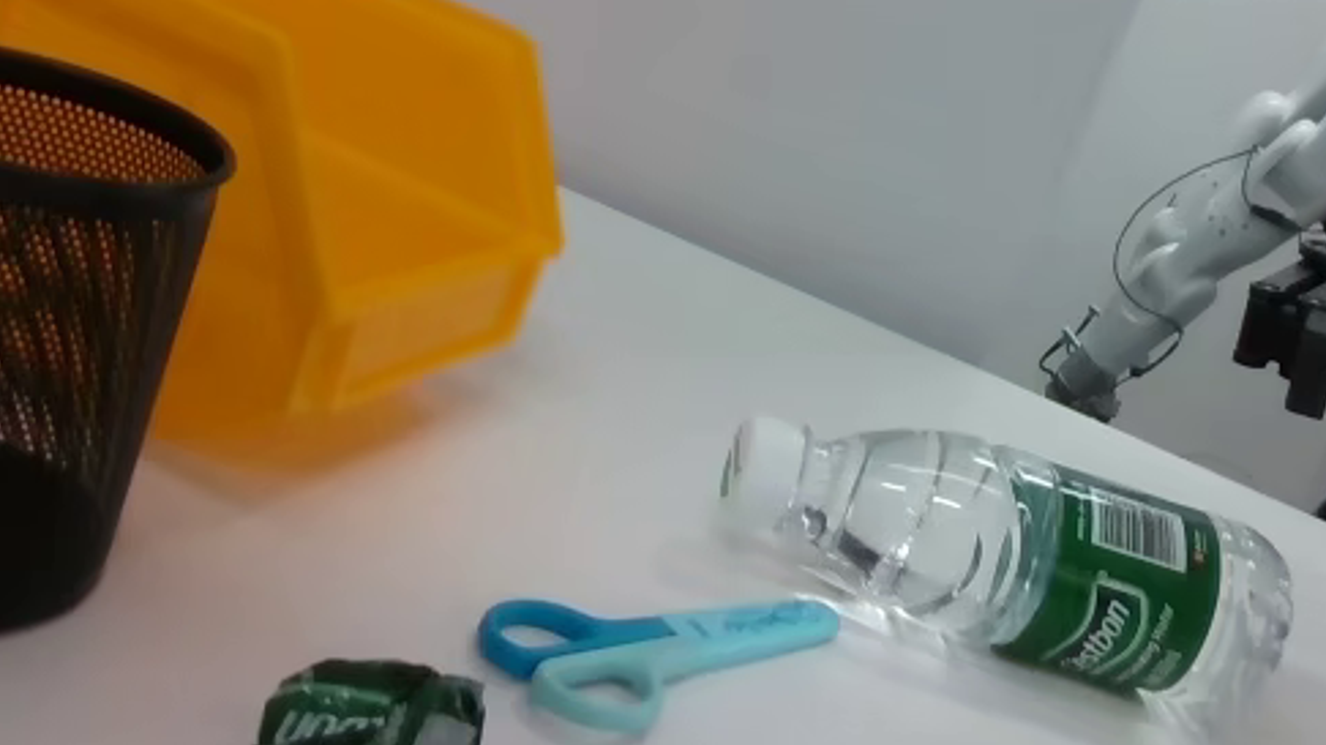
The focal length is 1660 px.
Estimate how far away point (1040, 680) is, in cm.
51.0
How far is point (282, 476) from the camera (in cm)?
46.3
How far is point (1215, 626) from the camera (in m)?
0.500
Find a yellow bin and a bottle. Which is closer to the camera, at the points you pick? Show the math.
Yellow bin: pixel (386, 219), depth ≈ 54.9 cm
Bottle: pixel (1040, 563), depth ≈ 49.3 cm
Comparison: 49.3 < 54.9
Closer to the camera: bottle
